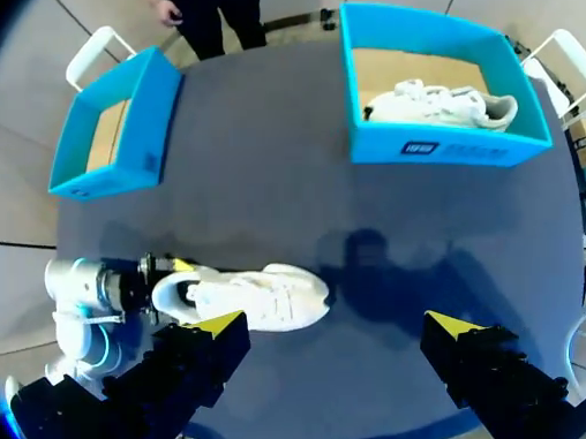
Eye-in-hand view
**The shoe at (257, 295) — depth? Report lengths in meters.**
0.321

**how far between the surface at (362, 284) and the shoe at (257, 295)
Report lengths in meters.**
0.178

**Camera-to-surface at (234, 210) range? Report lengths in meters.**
0.440

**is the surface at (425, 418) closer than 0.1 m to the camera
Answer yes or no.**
no

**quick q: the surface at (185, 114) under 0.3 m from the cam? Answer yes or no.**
no

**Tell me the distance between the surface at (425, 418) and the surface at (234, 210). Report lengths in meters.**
0.582

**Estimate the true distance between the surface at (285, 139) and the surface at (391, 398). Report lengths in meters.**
0.540

